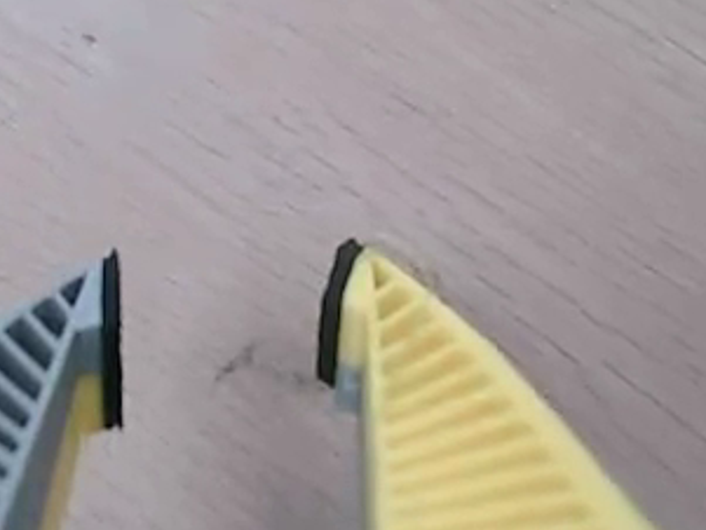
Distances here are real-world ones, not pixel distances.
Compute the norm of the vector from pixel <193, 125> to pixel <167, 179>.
1.0 cm

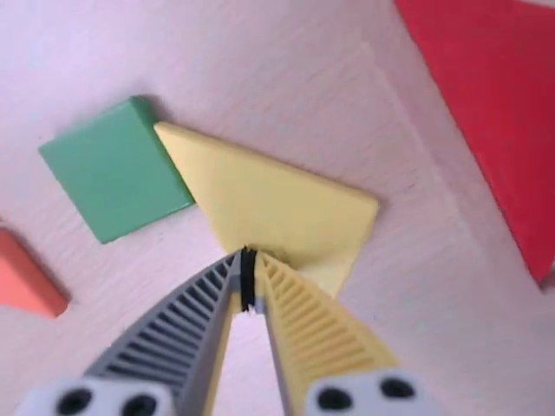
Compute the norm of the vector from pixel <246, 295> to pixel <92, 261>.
5.7 cm

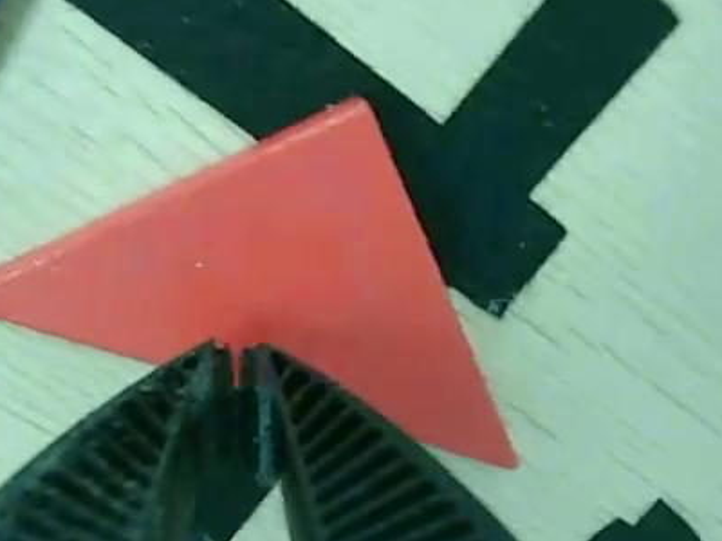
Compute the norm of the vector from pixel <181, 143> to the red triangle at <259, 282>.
2.5 cm

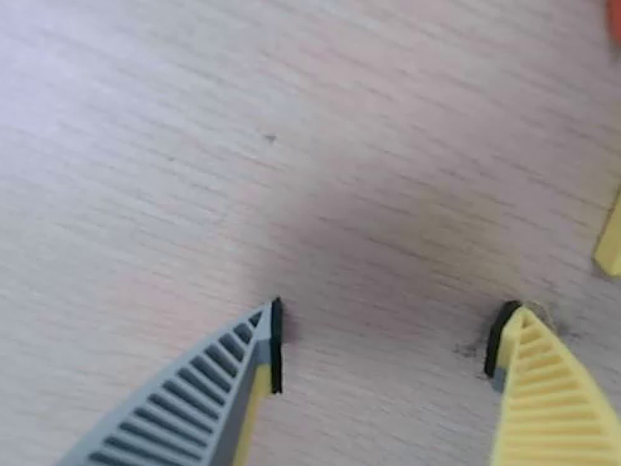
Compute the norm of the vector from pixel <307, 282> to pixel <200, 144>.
3.3 cm

